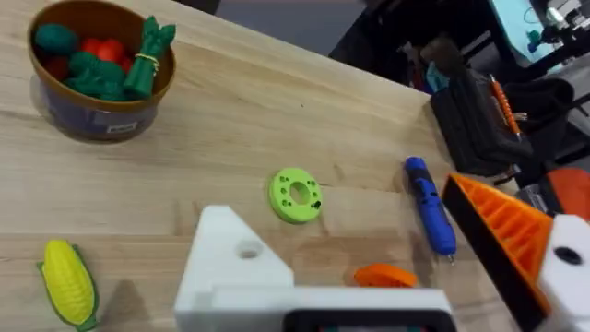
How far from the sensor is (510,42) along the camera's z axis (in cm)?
172.9

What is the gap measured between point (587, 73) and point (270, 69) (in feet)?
6.580

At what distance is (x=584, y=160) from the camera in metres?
2.125

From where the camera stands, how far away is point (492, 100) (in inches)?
32.84

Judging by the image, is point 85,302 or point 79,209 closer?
point 85,302

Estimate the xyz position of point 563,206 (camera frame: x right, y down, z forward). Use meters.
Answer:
(0.651, 0.088, 0.805)

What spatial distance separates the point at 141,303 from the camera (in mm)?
360

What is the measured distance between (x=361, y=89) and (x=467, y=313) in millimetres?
504

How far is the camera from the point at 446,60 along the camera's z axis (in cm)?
244.3

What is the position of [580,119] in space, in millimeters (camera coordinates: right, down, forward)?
(1652, -286, 1924)

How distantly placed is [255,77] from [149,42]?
0.839 ft

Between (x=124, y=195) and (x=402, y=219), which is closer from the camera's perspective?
(x=124, y=195)

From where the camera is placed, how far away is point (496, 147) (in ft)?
2.498

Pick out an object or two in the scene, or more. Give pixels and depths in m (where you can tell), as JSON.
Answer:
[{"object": "plain white holder", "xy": [230, 267]}, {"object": "yellow-green vegetable", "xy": [69, 281], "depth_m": 0.311}]

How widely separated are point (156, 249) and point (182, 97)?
229mm

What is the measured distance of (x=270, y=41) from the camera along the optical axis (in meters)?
0.670

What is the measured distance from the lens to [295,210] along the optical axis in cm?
49.5

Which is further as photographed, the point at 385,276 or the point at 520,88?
the point at 520,88
